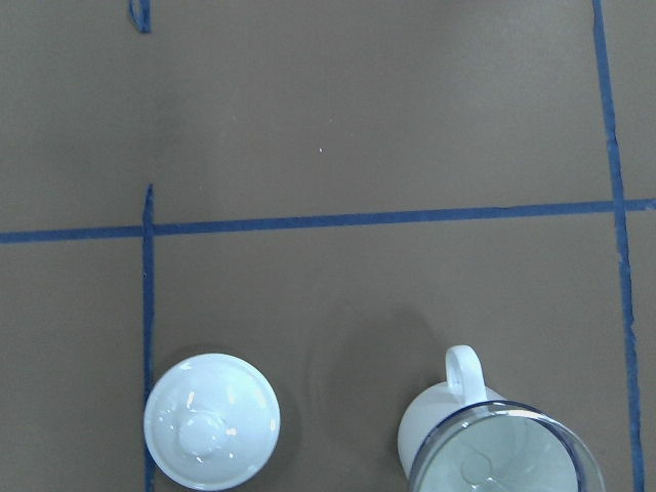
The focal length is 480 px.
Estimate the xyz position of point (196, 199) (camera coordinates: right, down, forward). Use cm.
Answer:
(-11.1, -4.1, 40.1)

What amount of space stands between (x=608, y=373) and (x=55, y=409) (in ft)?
1.498

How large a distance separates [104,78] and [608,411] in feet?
1.667

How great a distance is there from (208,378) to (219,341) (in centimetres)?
3.0

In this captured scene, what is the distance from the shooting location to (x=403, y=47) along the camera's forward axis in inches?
16.07

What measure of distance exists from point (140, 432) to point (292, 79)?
0.321m

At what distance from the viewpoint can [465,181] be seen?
1.314ft

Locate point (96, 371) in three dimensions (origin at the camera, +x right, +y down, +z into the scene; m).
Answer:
(-0.191, 0.102, 0.393)

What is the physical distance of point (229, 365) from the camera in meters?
0.385

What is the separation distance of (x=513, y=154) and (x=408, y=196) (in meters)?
0.095

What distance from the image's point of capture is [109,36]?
0.413 m

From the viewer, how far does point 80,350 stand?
15.52 inches

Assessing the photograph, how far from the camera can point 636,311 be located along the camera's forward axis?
0.394 meters

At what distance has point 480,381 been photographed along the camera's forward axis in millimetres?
325

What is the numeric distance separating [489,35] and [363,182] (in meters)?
0.169

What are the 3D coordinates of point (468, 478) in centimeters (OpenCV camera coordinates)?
(8.7, 14.2, 29.4)

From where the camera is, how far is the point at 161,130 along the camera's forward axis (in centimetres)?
40.5

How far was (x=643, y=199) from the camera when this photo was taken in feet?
1.311
